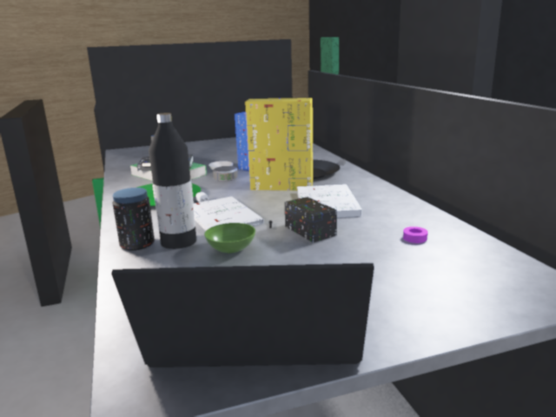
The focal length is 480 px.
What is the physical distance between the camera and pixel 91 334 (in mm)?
2371

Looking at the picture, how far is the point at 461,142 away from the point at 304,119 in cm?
45.4

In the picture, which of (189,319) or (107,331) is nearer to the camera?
(189,319)

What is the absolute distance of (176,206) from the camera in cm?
110.5

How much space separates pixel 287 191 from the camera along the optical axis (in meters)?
1.522

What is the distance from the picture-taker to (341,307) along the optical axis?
0.640 metres

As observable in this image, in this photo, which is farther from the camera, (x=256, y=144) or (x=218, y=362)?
(x=256, y=144)

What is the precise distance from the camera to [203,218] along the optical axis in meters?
1.290

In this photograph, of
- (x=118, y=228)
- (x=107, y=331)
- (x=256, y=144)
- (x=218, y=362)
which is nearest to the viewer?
(x=218, y=362)

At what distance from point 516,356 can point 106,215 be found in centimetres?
118.3

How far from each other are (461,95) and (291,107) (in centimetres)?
48.1

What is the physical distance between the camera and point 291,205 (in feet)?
3.922

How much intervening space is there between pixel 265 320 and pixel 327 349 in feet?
0.372

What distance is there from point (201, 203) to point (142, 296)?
0.788 m

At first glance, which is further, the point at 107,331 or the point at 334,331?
the point at 107,331

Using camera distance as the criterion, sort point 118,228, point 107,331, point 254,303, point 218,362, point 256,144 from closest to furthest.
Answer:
point 254,303
point 218,362
point 107,331
point 118,228
point 256,144

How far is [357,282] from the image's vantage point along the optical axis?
610 mm

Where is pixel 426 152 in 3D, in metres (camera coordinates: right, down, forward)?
(0.469, -0.178, 1.524)

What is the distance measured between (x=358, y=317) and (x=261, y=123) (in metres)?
0.922

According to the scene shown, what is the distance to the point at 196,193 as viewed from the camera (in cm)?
148.4

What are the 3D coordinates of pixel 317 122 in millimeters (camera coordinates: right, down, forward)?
(193, -418, 2349)

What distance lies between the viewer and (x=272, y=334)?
68.0 cm

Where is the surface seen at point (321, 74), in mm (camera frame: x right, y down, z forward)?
(199, -622, 2228)
